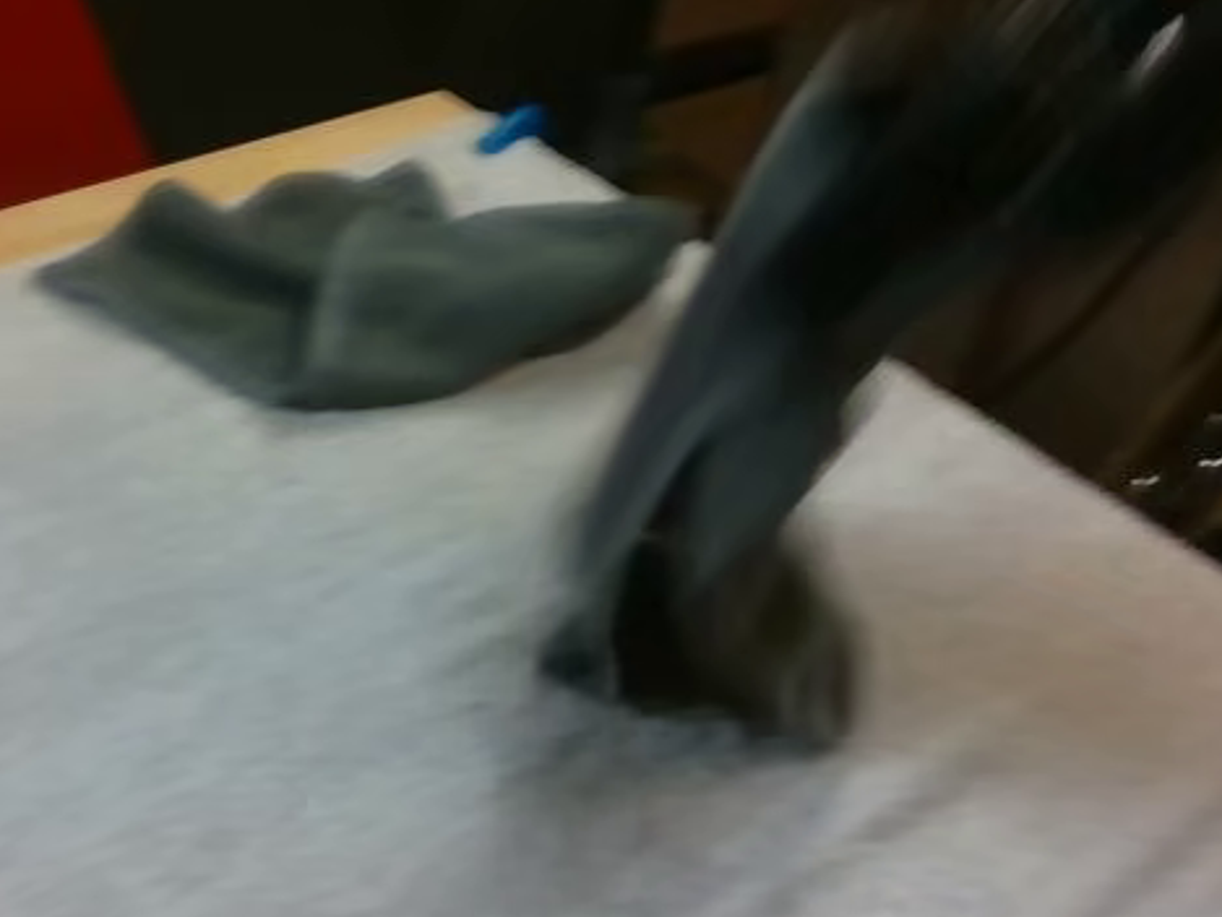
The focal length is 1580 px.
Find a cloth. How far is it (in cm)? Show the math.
Pixel: (332, 293)
Endpoints: (100, 308), (666, 264)
Apparent size = √((666 - 100)² + (308 - 264)²) = 568 px
Real size ≈ 24.5 cm
Depth = focal length × real size / apparent size = 1580 × 24.5 / 568 = 68.2 cm
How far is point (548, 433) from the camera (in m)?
0.65
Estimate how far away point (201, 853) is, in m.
0.47
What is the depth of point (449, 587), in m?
0.58
